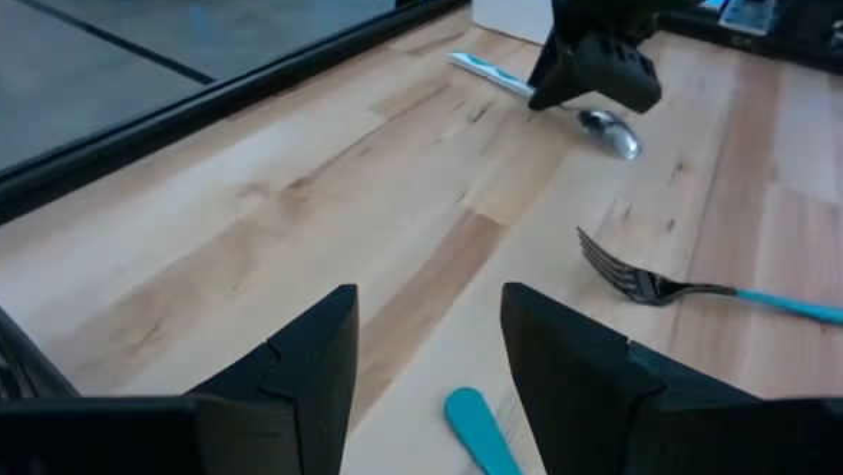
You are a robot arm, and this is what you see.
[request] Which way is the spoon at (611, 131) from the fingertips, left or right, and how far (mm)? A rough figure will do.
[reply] 165 mm right, approximately.
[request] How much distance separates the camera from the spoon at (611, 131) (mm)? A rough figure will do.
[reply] I'd estimate 366 mm.
